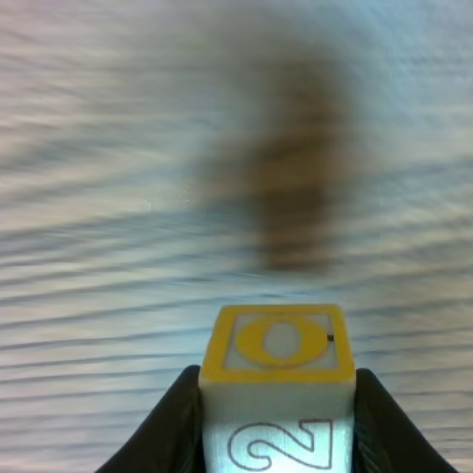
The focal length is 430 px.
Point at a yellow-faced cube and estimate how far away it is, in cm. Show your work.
Pixel: (276, 375)
Endpoints: (201, 388), (354, 388)
Span in the image = 354 - 201 = 153 px
Physical span ≈ 2.8 cm
Depth = focal length × physical span / span in the image = 430 × 2.8 / 153 = 7.9 cm
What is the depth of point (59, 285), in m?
0.138
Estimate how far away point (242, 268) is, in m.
0.135
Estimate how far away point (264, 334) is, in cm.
9.2
